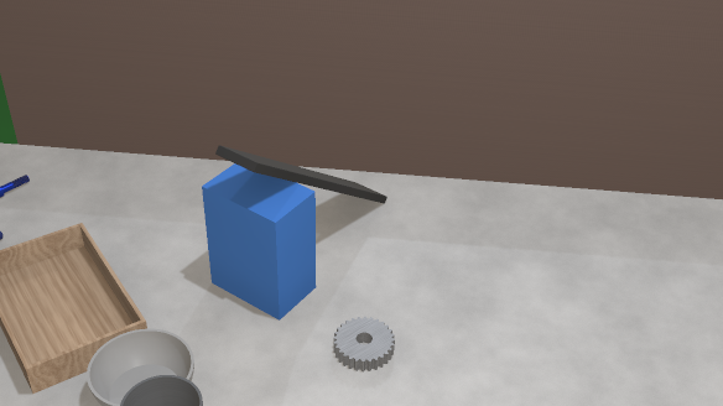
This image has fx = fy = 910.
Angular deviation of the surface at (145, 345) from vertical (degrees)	20
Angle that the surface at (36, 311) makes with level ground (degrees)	0
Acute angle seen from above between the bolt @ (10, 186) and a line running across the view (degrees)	47
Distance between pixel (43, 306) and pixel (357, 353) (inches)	11.0
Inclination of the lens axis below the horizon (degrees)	38
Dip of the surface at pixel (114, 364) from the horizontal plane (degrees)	64
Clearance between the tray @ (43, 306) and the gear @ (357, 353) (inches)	6.1
